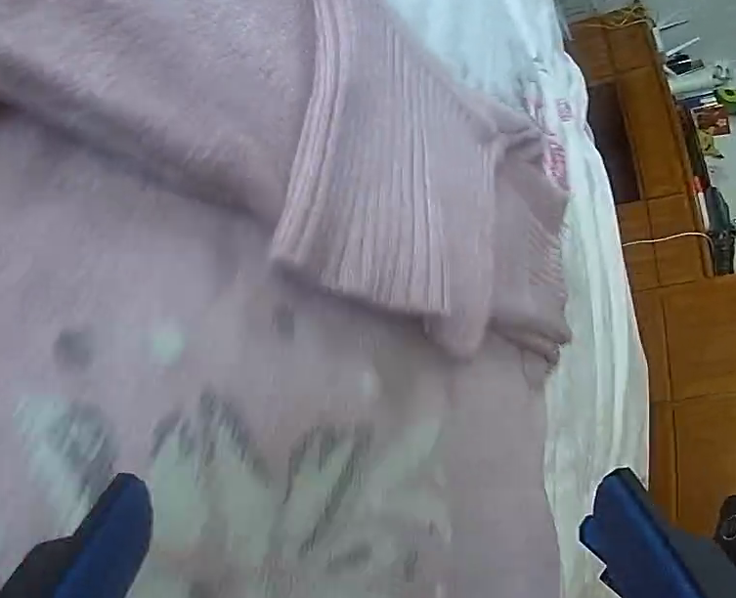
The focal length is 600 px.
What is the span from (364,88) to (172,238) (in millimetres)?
147

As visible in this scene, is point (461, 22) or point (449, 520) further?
point (461, 22)

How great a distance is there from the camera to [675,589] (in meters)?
0.080

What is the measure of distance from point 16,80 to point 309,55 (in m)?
0.145

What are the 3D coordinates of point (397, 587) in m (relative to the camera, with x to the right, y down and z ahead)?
(0.013, 0.127, 0.243)

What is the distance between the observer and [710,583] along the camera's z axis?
76 mm

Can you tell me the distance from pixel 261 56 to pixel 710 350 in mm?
1821

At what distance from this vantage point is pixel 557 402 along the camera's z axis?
0.476m

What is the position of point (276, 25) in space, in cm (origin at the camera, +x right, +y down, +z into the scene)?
(-3.9, -11.6, 23.4)

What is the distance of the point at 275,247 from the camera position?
0.218 meters

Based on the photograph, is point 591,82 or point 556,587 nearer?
point 556,587

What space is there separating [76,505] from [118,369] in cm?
4.0

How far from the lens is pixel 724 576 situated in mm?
78

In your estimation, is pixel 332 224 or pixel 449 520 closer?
pixel 332 224

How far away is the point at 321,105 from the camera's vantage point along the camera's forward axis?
24.6cm

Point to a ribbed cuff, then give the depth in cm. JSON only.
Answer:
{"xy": [401, 211], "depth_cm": 29.7}

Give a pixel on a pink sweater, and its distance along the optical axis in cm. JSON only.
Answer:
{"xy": [100, 191], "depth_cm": 15.9}

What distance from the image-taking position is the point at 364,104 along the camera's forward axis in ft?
0.925

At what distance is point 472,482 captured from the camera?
314mm
